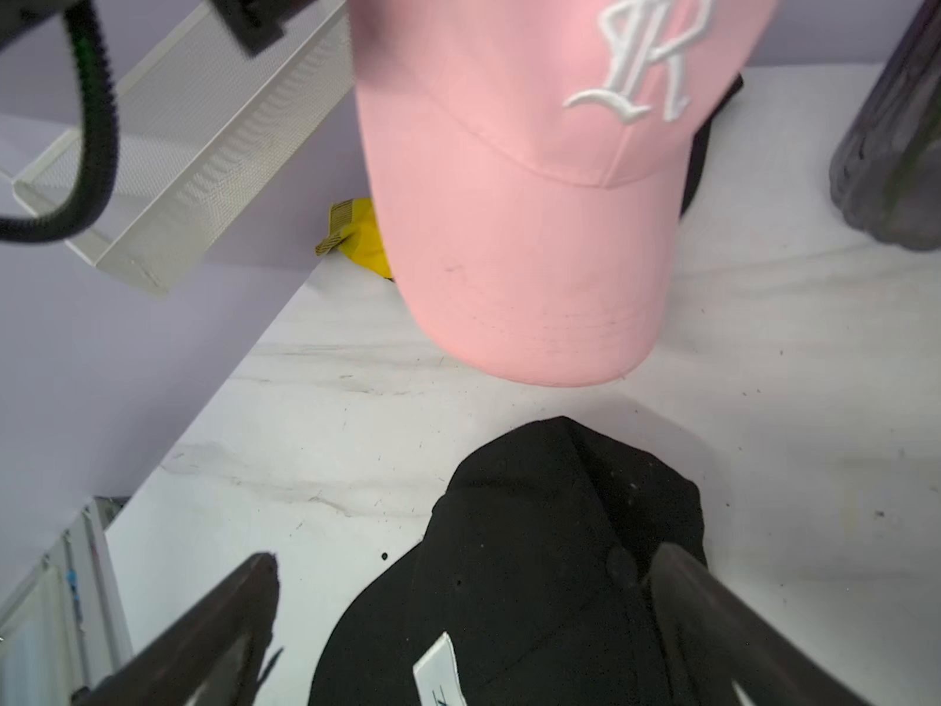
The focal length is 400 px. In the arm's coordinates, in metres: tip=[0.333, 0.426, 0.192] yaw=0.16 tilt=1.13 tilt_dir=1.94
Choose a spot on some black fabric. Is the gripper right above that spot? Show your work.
Black fabric: pixel (516, 577)
Going straight down, the gripper lands at: (553, 606)
Gap right in the image ≈ -0.015 m
Gap up in the image ≈ 0.010 m
Image right, in the arm's axes = (cos(yaw), sin(yaw)) = (cos(0.16), sin(0.16)) = (0.987, 0.159)
Image up, in the arm's axes = (-sin(yaw), cos(yaw)) = (-0.159, 0.987)
Move = gap right × image right + gap up × image up = -0.015 × (0.987, 0.159) + 0.010 × (-0.159, 0.987) = (-0.016, 0.007) m
New position = tip + move = (0.333, 0.426) + (-0.016, 0.007) = (0.317, 0.433) m
Distance to move = √((-0.016)² + 0.007²) = 0.017 m
Lined up (within 0.02 m)? 0.017 < 0.02, so yes
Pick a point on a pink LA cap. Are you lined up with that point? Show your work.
Pink LA cap: pixel (532, 109)
Going straight down, the gripper lands at: (553, 606)
Gap right in the image ≈ 0.038 m, after correcting for the viewing angle (in raw pixels, the point is left of the landing spot)
Gap up in the image ≈ 0.092 m
Image right, in the arm's axes = (cos(yaw), sin(yaw)) = (cos(0.16), sin(0.16)) = (0.987, 0.159)
Image up, in the arm's axes = (-sin(yaw), cos(yaw)) = (-0.159, 0.987)
Move = gap right × image right + gap up × image up = 0.038 × (0.987, 0.159) + 0.092 × (-0.159, 0.987) = (0.023, 0.097) m
New position = tip + move = (0.333, 0.426) + (0.023, 0.097) = (0.356, 0.523) m
Distance to move = √(0.023² + 0.097²) = 0.100 m
Lined up (within 0.02 m)? 0.100 ≥ 0.02, so no
